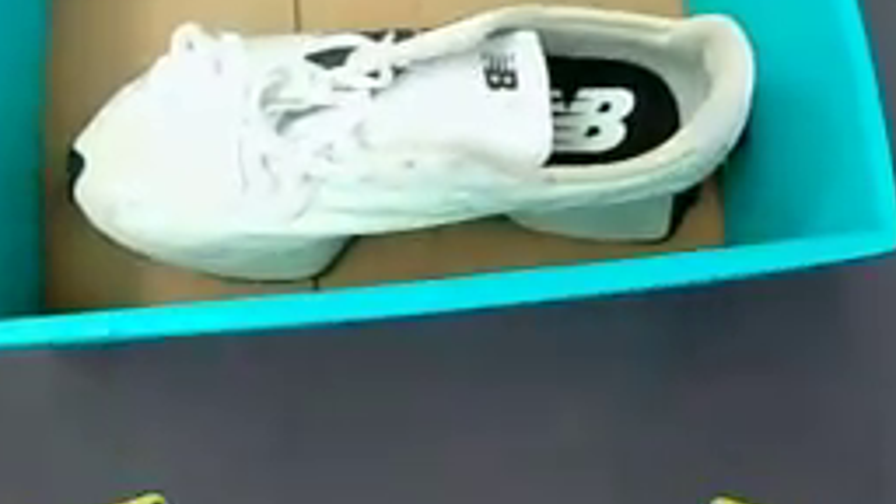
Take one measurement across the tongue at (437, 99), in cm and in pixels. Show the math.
Actual span ~ 6.2 cm
Opposite edges: (376, 99), (547, 99)
Span in pixels = 547 - 376 = 171 px
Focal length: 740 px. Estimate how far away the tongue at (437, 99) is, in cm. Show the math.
Depth = focal length * actual span / span in pixels = 740 * 6.2 / 171 = 26.8 cm
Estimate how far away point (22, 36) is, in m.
0.328
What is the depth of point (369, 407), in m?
0.348
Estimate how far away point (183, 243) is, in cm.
28.7
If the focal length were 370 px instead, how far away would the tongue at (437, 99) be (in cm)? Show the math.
Depth = focal length * actual span / span in pixels = 370 * 6.2 / 171 = 13.4 cm
